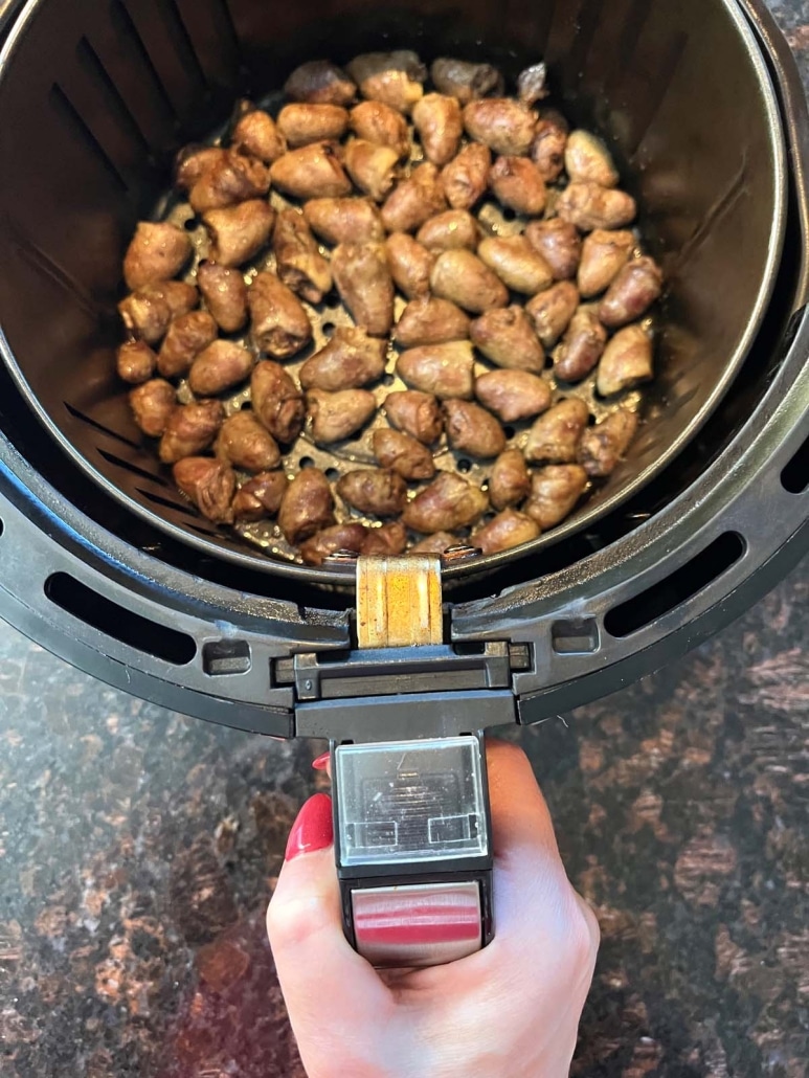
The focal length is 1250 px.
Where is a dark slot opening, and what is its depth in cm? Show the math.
Location: (118, 621)
Opposite edges: (45, 583), (192, 657)
Apparent size = √((192 - 45)² + (657 - 583)²) = 165 px
Actual size ≈ 4.3 cm
Distance = focal length × actual size / apparent size = 1250 × 4.3 / 165 = 32.6 cm
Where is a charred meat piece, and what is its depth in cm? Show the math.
Location: (300, 257)
Opposite edges: (282, 210), (318, 301)
Apparent size = √((318 - 282)² + (301 - 210)²) = 98 px
Actual size ≈ 3.4 cm
Distance = focal length × actual size / apparent size = 1250 × 3.4 / 98 = 43.4 cm
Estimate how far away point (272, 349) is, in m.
0.429
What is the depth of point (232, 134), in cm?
44.4
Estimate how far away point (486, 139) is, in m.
0.439
